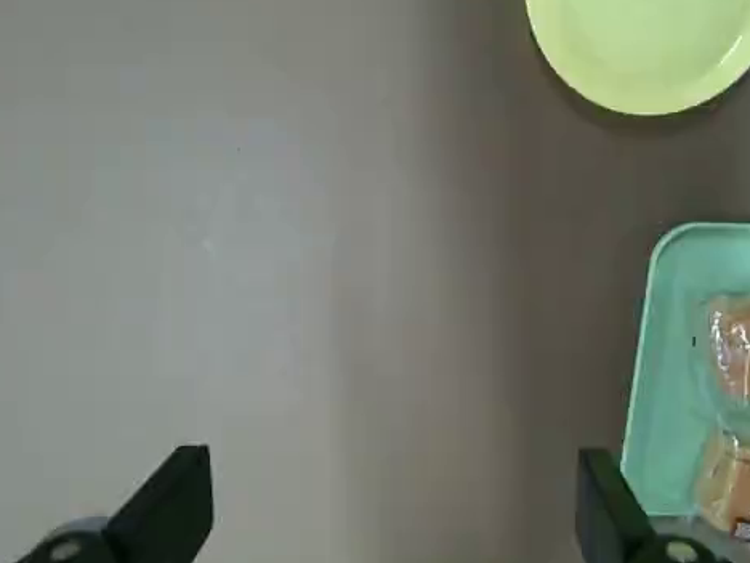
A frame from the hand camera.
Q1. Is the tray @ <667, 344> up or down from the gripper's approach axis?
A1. Down.

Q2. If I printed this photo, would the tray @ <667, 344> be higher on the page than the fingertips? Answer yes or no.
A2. Yes.

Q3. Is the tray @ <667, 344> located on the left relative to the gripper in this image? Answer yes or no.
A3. No.

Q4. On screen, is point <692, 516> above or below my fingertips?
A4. Below.

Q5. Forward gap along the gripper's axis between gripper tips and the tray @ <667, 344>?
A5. 35.6cm.

